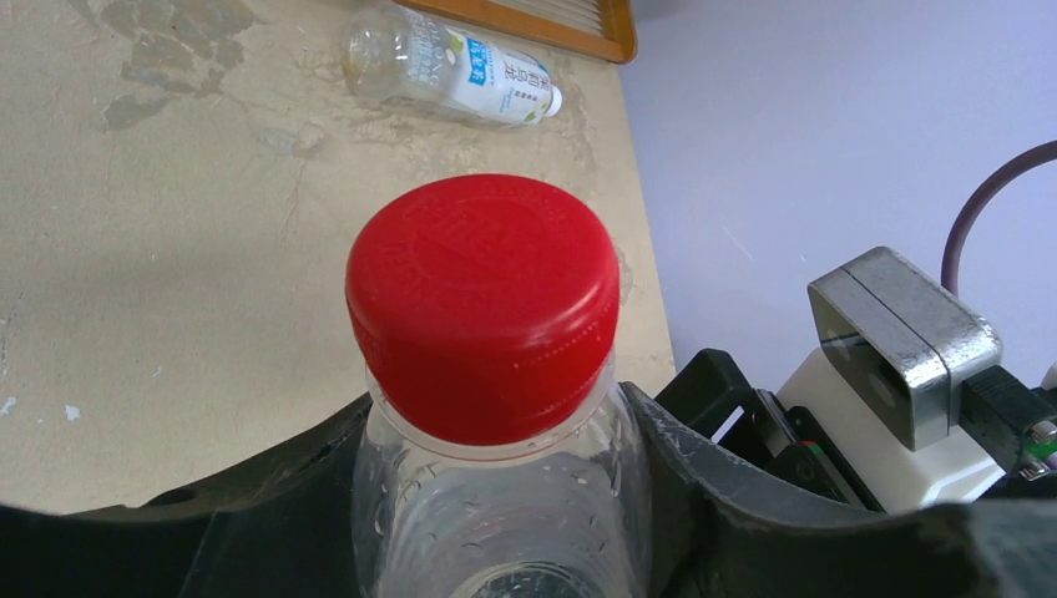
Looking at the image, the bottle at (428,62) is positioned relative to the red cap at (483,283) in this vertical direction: up.
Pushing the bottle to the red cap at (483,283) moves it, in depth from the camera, closer
